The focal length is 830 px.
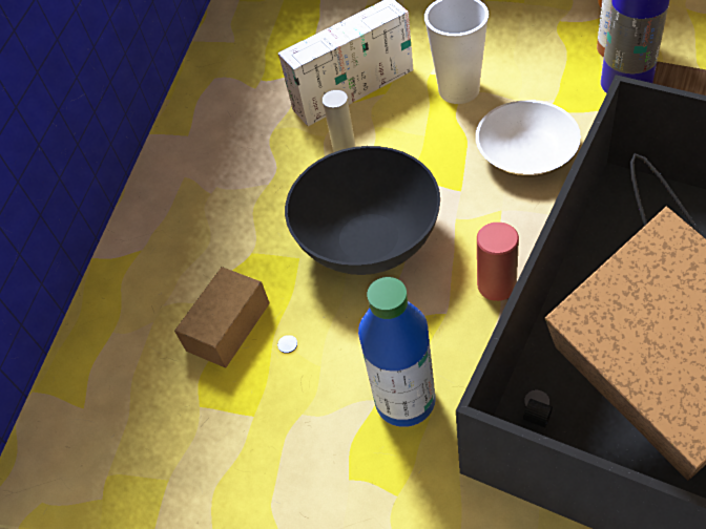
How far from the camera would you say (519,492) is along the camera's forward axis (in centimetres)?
68.4

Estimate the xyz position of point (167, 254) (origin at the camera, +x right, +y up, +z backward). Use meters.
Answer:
(-0.200, 0.011, -0.906)

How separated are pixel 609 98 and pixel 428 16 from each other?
0.241 meters

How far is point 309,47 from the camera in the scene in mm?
946

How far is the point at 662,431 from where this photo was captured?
54.9cm

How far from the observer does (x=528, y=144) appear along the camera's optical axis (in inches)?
36.58

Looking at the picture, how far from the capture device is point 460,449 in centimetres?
67.2

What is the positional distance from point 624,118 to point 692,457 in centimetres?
41.3

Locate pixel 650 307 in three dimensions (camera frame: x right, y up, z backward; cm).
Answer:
(21.1, -3.0, -57.8)

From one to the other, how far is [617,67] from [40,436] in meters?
0.718

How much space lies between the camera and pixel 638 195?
0.733m

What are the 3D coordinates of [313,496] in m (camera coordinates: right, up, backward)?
(-0.034, -0.201, -0.720)

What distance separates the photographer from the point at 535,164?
35.83 inches

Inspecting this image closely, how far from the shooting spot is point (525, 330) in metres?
0.753

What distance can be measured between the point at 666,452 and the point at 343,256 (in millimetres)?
388

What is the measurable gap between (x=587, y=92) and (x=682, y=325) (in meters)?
0.477

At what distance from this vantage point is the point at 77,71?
2.830 ft
